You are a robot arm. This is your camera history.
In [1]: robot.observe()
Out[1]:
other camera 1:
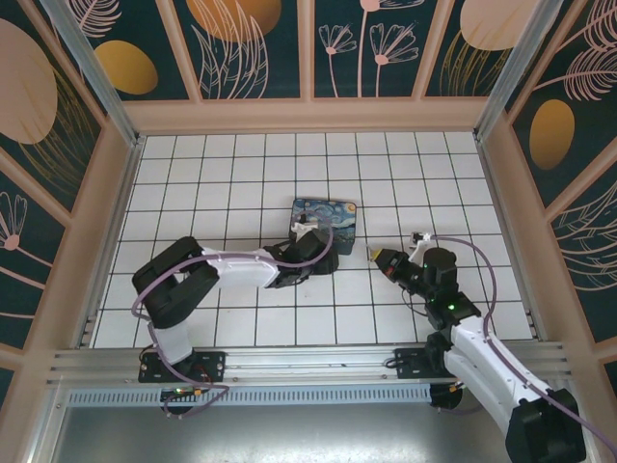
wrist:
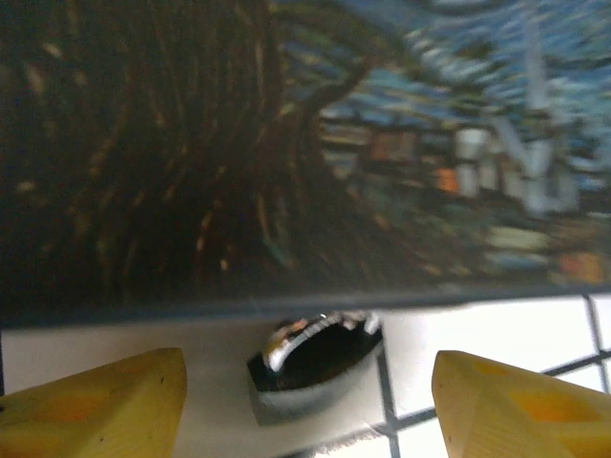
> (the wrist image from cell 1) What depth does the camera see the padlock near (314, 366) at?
8 centimeters
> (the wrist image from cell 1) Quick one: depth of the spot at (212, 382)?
10 centimeters
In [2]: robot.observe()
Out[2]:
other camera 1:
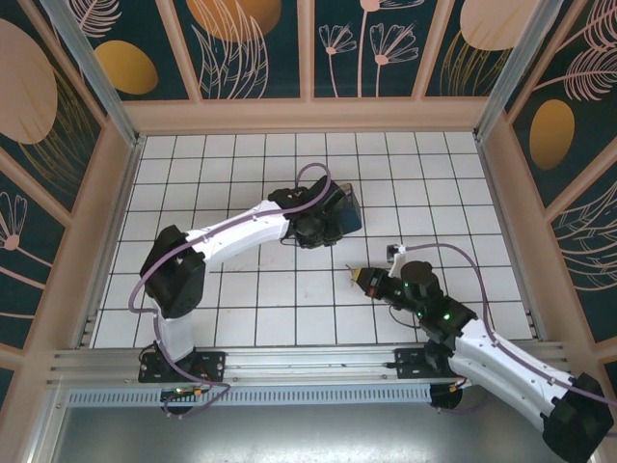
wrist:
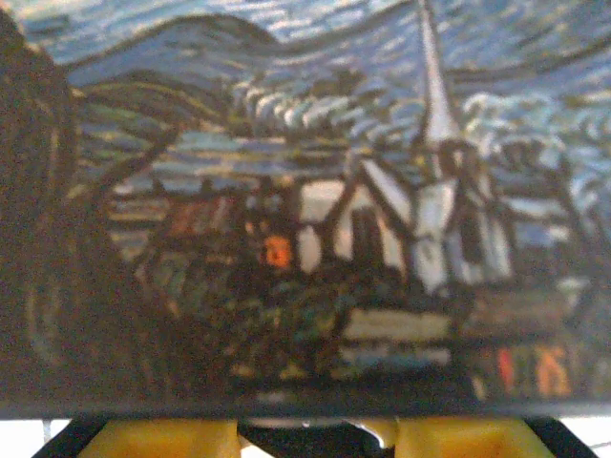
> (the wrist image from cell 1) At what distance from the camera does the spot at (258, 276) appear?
3 centimeters
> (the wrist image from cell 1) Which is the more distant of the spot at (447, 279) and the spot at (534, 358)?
the spot at (534, 358)
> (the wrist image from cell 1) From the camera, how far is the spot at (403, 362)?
12 centimeters
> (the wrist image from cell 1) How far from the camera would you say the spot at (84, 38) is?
3 centimeters
